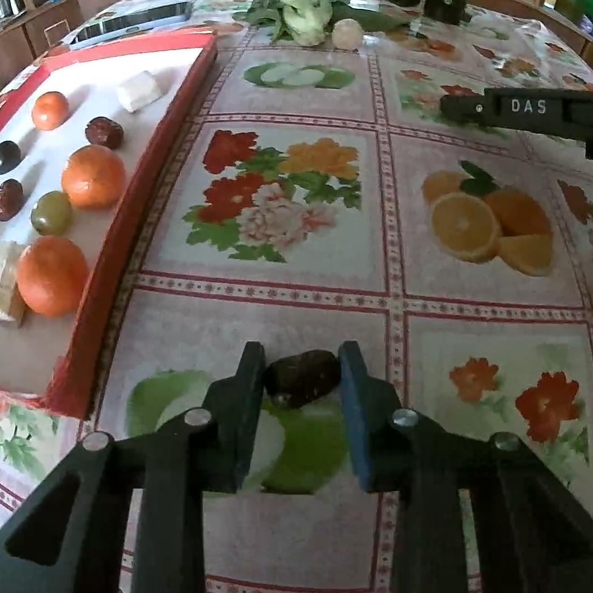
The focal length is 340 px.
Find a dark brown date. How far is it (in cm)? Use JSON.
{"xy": [302, 377], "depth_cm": 11.1}
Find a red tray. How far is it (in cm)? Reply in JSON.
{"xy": [180, 102], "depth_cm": 17.9}
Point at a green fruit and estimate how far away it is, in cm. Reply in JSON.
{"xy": [52, 212], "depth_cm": 14.4}
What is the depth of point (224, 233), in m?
0.160
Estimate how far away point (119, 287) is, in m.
0.144
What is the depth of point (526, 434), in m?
0.111
